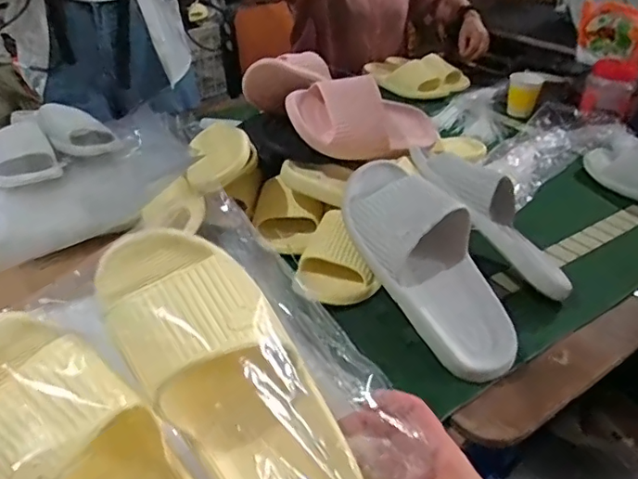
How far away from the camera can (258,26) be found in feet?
5.557

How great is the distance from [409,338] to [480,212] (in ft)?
0.633

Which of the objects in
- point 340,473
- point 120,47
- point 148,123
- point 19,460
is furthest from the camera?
point 120,47

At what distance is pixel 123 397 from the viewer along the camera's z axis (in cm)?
31.7

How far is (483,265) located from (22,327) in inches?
23.62

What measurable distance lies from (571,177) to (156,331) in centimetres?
92.7

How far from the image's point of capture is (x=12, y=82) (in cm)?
105.4

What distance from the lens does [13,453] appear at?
0.979 feet

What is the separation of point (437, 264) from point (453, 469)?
0.949 ft

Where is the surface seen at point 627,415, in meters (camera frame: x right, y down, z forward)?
(0.691, 0.394, 1.226)

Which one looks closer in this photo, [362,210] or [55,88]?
[362,210]

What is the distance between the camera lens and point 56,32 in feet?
3.442

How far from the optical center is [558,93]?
1425mm

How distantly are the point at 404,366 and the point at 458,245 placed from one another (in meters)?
0.155

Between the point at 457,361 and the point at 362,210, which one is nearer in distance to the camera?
the point at 457,361

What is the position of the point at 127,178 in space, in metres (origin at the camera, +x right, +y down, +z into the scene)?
(-0.295, -0.094, 0.815)

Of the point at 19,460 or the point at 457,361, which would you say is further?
the point at 457,361

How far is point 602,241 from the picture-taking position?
84.2 centimetres

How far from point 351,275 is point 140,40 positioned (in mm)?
745

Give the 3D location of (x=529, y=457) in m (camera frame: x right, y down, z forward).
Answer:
(0.532, 0.549, 1.373)

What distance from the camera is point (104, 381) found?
32.5 cm

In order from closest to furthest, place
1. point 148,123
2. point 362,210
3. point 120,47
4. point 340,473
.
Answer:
point 340,473, point 362,210, point 148,123, point 120,47

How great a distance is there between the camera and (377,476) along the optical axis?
1.199ft
